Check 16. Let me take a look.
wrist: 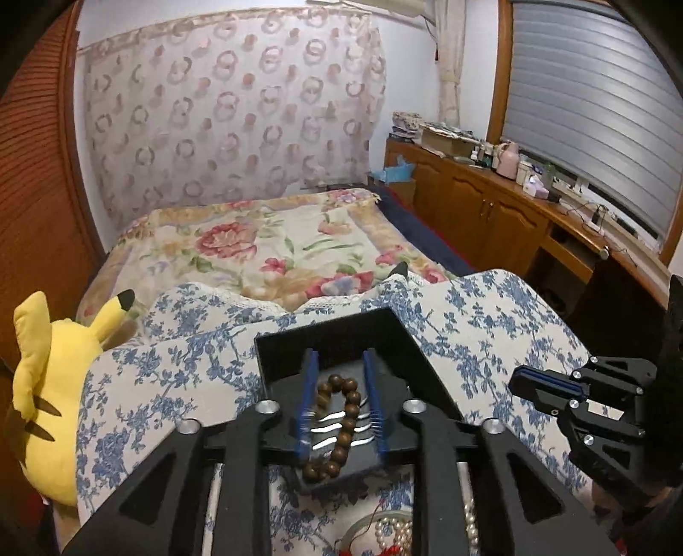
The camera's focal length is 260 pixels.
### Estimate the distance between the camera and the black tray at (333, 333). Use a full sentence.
The black tray at (333, 333) lies at roughly 0.237m from the camera.

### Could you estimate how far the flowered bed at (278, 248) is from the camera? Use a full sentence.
In this image, the depth of the flowered bed at (278, 248) is roughly 0.936m.

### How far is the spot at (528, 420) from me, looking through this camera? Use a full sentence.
The estimated depth of the spot at (528, 420) from the camera is 0.206m.

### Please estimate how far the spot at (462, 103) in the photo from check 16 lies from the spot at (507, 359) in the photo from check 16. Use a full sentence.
As the crow flies, the spot at (462, 103) in the photo from check 16 to the spot at (507, 359) in the photo from check 16 is 2.165m.

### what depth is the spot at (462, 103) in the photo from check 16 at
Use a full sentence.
The depth of the spot at (462, 103) in the photo from check 16 is 1.545m.

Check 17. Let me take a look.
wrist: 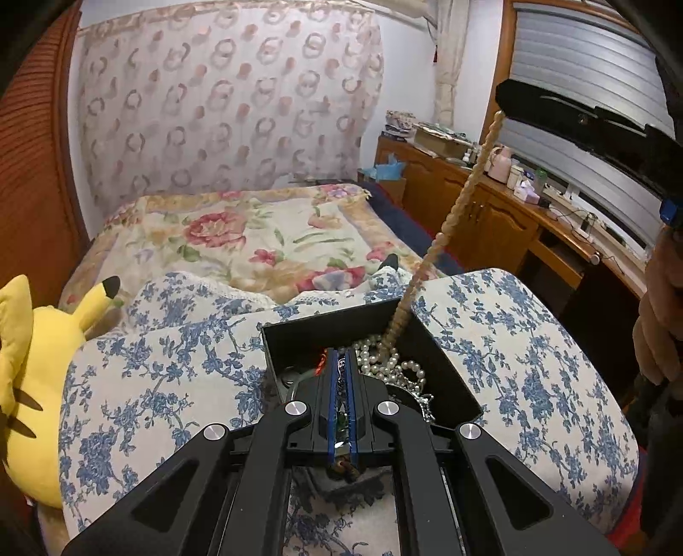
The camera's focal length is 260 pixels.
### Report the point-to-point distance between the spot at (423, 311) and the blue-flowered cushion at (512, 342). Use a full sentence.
The spot at (423, 311) and the blue-flowered cushion at (512, 342) sit about 0.135m from each other.

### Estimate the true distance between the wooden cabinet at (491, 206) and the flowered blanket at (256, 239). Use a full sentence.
Measured point to point, the wooden cabinet at (491, 206) and the flowered blanket at (256, 239) are 1.231m apart.

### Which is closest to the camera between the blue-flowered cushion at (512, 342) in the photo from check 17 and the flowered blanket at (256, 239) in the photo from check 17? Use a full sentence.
Checking the blue-flowered cushion at (512, 342) in the photo from check 17 against the flowered blanket at (256, 239) in the photo from check 17, the one with less depth is the blue-flowered cushion.

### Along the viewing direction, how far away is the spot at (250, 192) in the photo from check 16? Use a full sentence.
The camera depth at the spot at (250, 192) in the photo from check 16 is 1.848m.

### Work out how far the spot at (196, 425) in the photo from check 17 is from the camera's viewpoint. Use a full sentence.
Relative to the camera, the spot at (196, 425) in the photo from check 17 sits at a depth of 0.172m.

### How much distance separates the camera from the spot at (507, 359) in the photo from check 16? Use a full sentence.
The spot at (507, 359) in the photo from check 16 lies at roughly 0.269m from the camera.

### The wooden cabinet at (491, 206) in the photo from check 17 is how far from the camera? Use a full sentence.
The camera sees the wooden cabinet at (491, 206) in the photo from check 17 at a depth of 1.245m.

